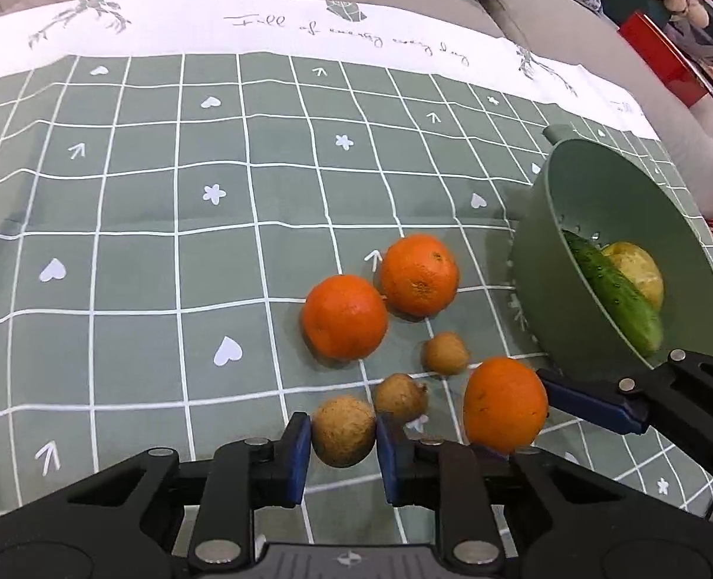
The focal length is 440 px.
**Question:** The surface at [240, 148] and the surface at [332, 19]: which is further from the camera?
**Answer:** The surface at [332, 19] is the more distant one.

**Question:** The surface at [213, 350] and the surface at [247, 157]: which is further from the camera?
**Answer:** The surface at [247, 157] is the more distant one.

**Question:** The surface at [157, 187] and the surface at [201, 341]: which is further from the camera?
**Answer:** The surface at [157, 187] is the more distant one.

**Question:** Depth to the surface at [111, 251], please. (Unit: m)
**Answer:** 0.215 metres, roughly.

